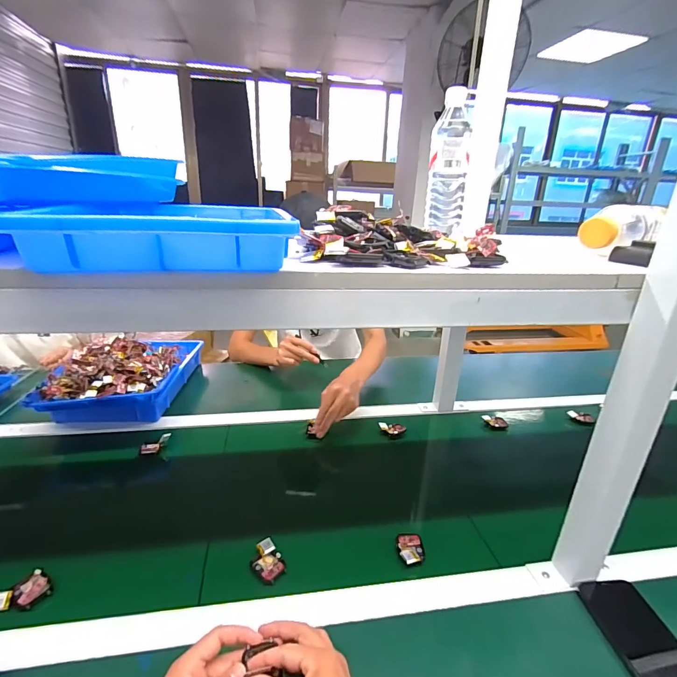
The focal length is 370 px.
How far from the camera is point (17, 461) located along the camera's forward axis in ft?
2.43

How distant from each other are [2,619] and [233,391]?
59.7 cm

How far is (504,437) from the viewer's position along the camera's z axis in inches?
33.11

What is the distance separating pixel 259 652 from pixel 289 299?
34.8 cm

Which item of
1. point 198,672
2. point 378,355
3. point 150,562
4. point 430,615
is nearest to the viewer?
point 198,672

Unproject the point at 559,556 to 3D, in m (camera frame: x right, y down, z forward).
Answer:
(0.299, 0.295, 0.507)

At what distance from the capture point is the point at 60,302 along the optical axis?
314mm

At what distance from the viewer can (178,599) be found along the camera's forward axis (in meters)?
0.47

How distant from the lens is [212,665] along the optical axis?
14.19 inches

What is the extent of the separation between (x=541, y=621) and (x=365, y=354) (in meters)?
0.59

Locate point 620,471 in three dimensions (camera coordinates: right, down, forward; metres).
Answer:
(0.326, 0.154, 0.433)

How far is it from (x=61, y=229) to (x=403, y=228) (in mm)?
316

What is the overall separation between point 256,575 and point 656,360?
53.3cm

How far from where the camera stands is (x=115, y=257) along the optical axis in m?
0.29

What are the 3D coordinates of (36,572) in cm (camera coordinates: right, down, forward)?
(-37.8, 29.3, 47.0)

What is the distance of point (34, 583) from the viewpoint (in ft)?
1.53

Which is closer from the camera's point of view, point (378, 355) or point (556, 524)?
point (556, 524)

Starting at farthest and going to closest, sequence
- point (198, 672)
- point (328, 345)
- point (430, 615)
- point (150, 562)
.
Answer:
point (328, 345), point (150, 562), point (430, 615), point (198, 672)

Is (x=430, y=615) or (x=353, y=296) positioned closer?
(x=353, y=296)

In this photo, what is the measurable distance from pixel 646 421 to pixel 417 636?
356mm

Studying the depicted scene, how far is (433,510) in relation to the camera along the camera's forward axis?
0.96 m

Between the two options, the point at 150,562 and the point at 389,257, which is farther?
the point at 150,562

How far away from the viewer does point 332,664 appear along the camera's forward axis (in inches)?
13.28
